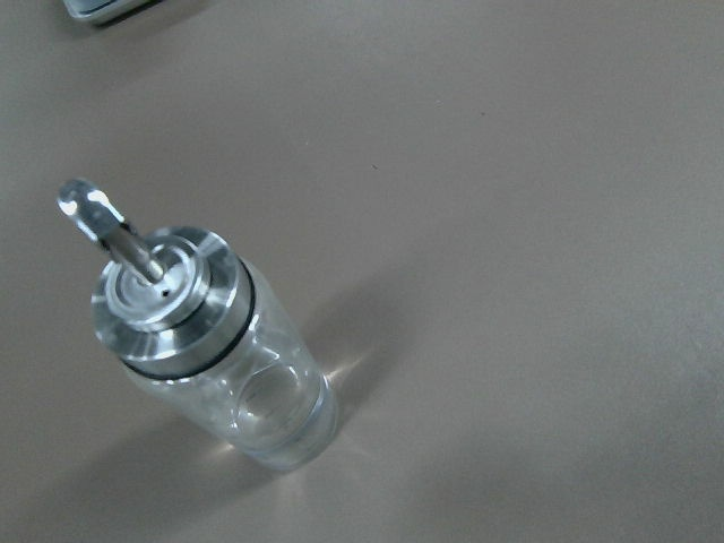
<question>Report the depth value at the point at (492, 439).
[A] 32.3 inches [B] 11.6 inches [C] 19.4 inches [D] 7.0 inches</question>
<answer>[B] 11.6 inches</answer>
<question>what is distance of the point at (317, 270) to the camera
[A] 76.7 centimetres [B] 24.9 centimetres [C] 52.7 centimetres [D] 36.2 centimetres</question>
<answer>[D] 36.2 centimetres</answer>
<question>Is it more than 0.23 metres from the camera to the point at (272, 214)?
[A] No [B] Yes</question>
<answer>[B] Yes</answer>
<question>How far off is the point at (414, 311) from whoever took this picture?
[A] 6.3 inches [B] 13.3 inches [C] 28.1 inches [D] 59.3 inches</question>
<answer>[B] 13.3 inches</answer>
